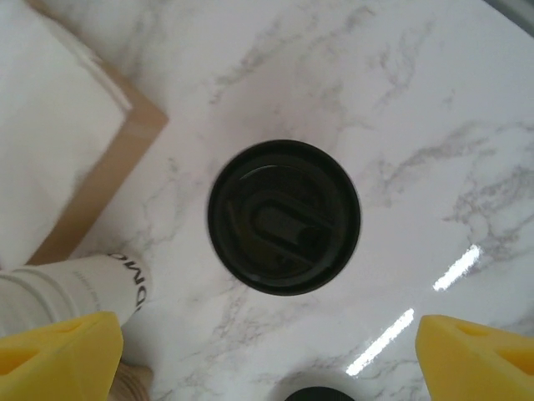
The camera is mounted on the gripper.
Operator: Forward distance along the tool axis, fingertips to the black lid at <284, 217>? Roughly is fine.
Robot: 0.08 m in the pointing direction.
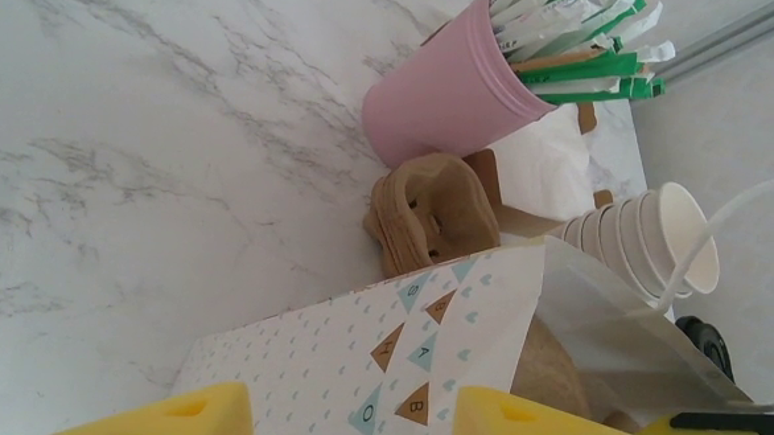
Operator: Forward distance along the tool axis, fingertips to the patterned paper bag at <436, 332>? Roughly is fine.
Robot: 0.06 m in the pointing direction.
